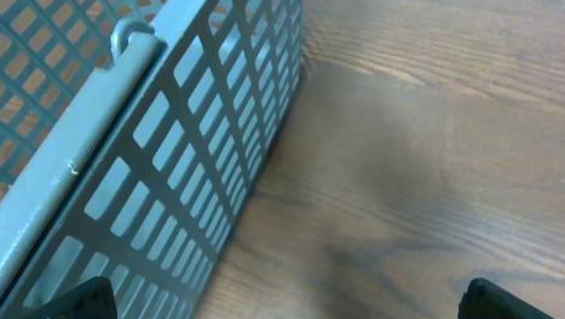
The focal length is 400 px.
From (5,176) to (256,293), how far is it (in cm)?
27.0

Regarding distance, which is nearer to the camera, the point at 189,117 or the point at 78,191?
the point at 78,191

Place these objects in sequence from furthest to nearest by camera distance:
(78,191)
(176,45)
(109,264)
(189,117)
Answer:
(189,117) → (109,264) → (176,45) → (78,191)

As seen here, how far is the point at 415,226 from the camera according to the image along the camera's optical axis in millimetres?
376

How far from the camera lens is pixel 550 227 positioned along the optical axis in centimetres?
36.0

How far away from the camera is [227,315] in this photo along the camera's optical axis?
357mm

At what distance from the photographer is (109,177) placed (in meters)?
0.151

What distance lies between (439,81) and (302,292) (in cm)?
28.4

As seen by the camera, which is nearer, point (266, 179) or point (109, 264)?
point (109, 264)

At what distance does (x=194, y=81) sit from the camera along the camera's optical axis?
19.9cm

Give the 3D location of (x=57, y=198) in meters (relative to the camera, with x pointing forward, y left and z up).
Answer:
(0.115, 0.065, -0.011)

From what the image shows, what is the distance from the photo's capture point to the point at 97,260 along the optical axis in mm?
161

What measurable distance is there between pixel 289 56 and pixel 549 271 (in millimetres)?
298

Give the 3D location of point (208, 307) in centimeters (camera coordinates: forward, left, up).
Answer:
(36.2, 6.8, -13.5)

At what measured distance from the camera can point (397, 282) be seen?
1.158ft

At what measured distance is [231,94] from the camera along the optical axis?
0.254m

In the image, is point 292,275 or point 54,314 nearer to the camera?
point 54,314

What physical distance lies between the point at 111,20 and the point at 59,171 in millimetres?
406

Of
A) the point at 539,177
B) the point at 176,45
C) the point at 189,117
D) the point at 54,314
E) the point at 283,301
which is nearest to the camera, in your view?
the point at 54,314

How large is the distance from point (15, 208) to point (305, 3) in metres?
0.509

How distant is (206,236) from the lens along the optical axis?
0.301 m

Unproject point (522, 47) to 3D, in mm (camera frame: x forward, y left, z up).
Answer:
(467, -286, 134)

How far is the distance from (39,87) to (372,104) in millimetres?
351
